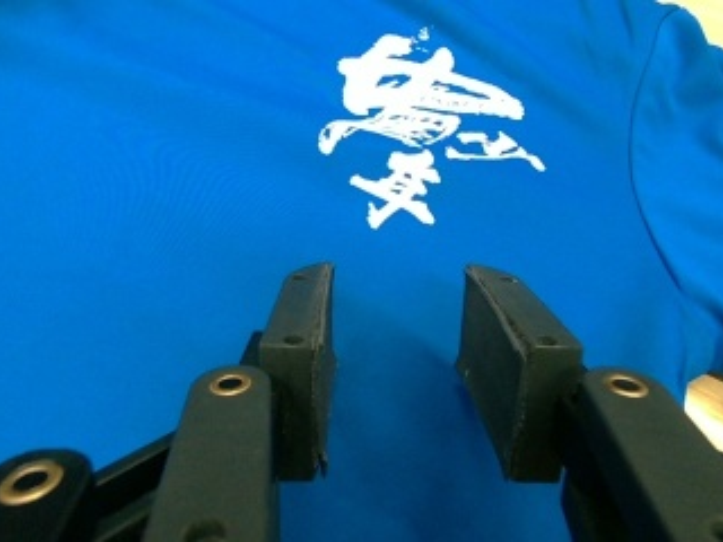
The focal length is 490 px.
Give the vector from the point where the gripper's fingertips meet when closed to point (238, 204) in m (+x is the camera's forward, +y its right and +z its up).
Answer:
(0.020, -0.041, 0.024)

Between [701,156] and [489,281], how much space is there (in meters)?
0.11

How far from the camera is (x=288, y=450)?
7.5 cm

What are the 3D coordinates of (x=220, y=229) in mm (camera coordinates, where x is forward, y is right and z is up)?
(123, -36, 11)

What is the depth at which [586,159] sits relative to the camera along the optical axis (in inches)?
6.12

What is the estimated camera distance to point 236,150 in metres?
0.15

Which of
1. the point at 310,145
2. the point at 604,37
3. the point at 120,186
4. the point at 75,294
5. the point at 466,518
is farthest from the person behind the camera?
the point at 604,37

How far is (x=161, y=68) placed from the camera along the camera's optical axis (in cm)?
16.9

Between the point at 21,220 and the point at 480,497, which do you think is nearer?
the point at 480,497

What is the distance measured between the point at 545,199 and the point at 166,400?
116 millimetres

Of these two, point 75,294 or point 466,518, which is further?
point 75,294

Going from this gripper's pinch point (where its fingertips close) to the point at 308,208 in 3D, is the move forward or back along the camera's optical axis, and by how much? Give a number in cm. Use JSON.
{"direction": "forward", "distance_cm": 2.9}

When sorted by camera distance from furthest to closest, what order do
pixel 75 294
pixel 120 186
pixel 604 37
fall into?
1. pixel 604 37
2. pixel 120 186
3. pixel 75 294

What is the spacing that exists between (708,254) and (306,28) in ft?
0.51

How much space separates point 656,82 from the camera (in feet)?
0.56

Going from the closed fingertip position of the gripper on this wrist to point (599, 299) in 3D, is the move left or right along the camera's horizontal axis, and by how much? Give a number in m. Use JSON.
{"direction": "right", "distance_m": 0.049}

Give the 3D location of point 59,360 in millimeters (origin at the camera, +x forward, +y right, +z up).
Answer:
(98, -61, -18)

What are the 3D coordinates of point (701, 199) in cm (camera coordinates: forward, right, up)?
(14.8, 10.2, 2.1)

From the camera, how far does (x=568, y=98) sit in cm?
16.7

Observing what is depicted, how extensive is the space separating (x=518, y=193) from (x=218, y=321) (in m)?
0.10

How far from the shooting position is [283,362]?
0.07 metres

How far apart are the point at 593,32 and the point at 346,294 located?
0.15 m

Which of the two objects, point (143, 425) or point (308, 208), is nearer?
point (143, 425)

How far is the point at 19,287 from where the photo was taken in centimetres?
10.8

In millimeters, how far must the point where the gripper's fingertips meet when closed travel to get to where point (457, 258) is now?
21

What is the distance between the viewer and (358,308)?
0.361ft

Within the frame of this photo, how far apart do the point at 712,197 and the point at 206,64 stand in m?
0.17
